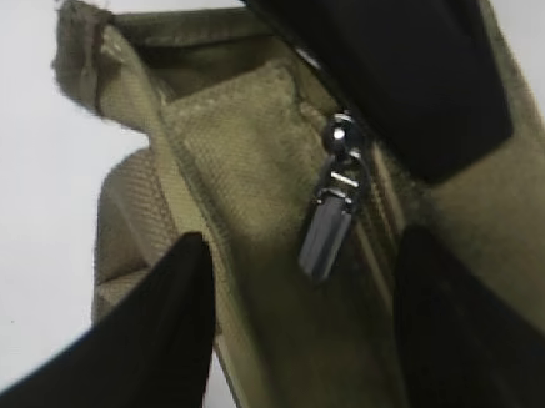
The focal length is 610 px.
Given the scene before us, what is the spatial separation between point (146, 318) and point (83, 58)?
0.089m

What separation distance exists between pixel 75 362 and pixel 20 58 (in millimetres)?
348

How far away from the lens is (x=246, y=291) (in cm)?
13.8

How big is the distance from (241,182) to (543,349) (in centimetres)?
7.8

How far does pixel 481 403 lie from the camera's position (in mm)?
72

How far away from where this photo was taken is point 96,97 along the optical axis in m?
0.160

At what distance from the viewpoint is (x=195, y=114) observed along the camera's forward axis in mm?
141

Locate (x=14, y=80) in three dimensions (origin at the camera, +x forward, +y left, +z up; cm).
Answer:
(38.0, 15.6, 7.5)

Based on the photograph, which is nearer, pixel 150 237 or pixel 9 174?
pixel 150 237

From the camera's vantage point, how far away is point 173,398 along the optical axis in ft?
0.300

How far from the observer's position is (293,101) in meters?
0.141

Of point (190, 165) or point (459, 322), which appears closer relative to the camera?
point (459, 322)

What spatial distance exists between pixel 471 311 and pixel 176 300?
0.043 m

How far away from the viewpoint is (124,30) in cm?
14.8

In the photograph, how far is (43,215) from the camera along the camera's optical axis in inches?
14.09

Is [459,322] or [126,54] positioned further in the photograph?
[126,54]

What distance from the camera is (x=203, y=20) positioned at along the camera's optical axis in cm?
15.9

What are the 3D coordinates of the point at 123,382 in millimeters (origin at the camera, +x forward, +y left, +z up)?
(75, 17, -21)

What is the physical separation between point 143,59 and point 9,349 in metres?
0.244

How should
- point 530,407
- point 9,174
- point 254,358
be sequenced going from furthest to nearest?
point 9,174, point 254,358, point 530,407

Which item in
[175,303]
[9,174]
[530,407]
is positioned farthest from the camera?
[9,174]

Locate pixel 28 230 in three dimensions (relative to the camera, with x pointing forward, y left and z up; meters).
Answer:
(0.356, 0.136, -0.014)

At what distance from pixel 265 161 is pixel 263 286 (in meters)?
0.028
